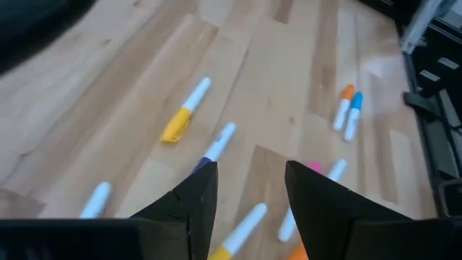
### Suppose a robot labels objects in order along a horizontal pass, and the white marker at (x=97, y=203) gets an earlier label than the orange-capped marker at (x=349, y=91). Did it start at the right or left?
left

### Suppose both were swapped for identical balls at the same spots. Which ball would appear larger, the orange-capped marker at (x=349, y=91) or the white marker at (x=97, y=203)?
the white marker

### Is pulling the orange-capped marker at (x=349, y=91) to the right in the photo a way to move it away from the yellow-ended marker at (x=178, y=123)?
yes

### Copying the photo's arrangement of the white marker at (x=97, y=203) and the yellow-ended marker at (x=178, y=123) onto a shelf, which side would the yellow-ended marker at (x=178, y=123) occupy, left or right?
right

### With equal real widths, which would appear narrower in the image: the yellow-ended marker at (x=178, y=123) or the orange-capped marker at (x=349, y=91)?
the orange-capped marker

